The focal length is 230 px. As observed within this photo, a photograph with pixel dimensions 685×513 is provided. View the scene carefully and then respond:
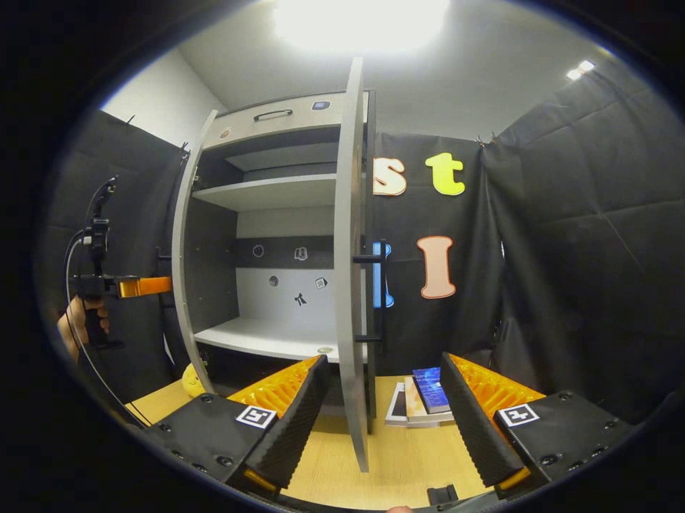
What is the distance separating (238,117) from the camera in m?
0.461

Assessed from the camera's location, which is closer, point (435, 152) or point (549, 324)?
point (549, 324)

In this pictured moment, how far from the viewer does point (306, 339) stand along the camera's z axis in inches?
21.75

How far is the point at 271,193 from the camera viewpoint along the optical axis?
1.778 ft

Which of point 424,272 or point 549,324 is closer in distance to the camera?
point 549,324

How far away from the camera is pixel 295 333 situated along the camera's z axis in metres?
0.600

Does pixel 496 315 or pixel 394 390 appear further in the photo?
pixel 496 315

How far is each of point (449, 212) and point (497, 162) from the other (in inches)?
14.94

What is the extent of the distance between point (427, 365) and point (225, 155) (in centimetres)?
122.0

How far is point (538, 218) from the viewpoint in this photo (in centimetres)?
58.8

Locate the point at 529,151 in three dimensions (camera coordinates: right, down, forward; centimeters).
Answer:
(69.1, -48.2, 57.2)

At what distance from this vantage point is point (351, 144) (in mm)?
200

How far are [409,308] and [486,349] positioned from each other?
447 millimetres

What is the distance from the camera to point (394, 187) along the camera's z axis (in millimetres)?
968

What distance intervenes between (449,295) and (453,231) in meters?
0.325

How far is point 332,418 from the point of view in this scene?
1.679 feet

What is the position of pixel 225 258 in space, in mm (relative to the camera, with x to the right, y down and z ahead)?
(-385, 4, 678)

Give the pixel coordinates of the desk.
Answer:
(397,463)
